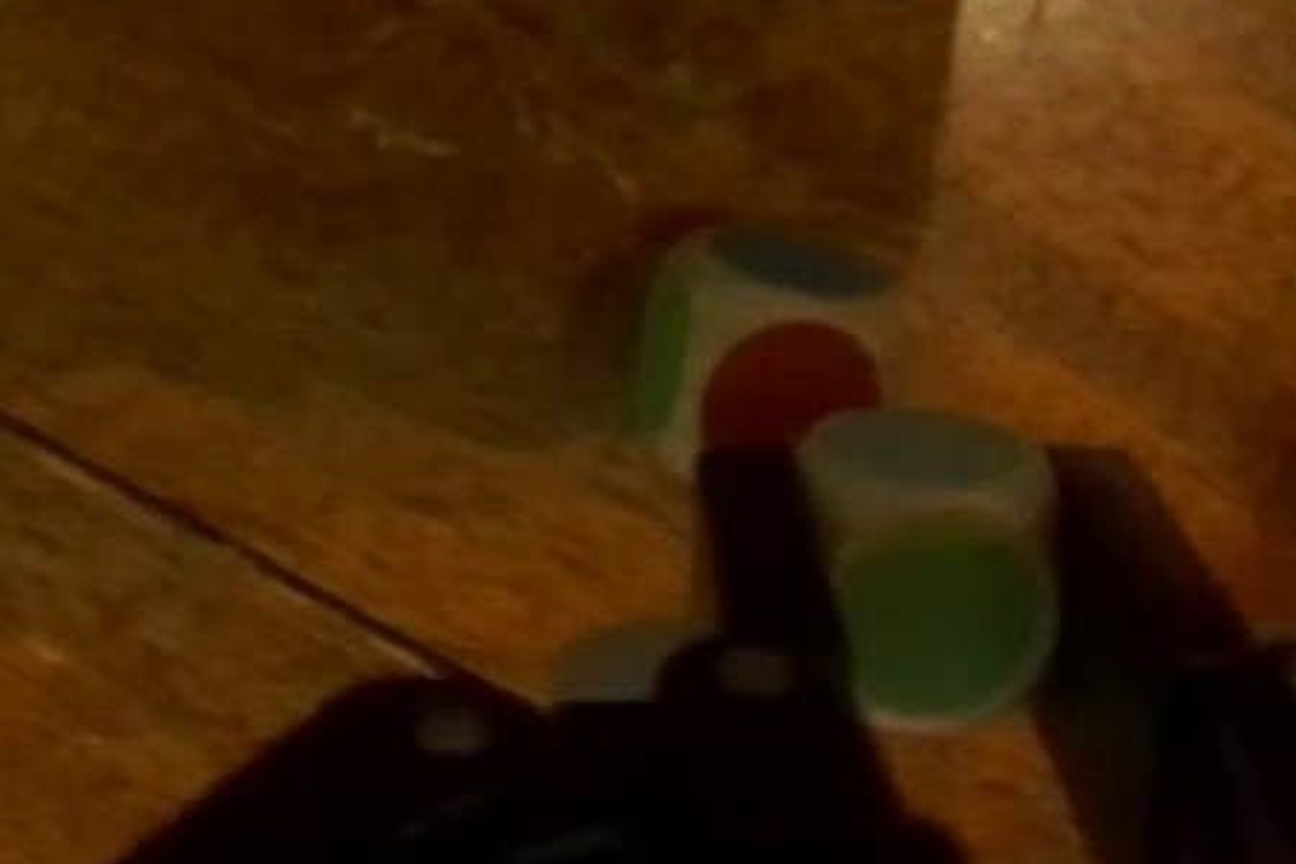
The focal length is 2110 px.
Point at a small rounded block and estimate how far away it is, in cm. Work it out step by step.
Position in the image: (770, 303)
Endpoints: (640, 349), (888, 349)
Size in pixels = 888 − 640 = 248 px
Real size ≈ 2.2 cm
Depth = focal length × real size ÷ size in pixels = 2110 × 2.2 ÷ 248 = 18.7 cm
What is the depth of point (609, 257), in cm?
19.2
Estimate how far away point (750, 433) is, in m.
0.172
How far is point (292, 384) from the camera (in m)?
0.194
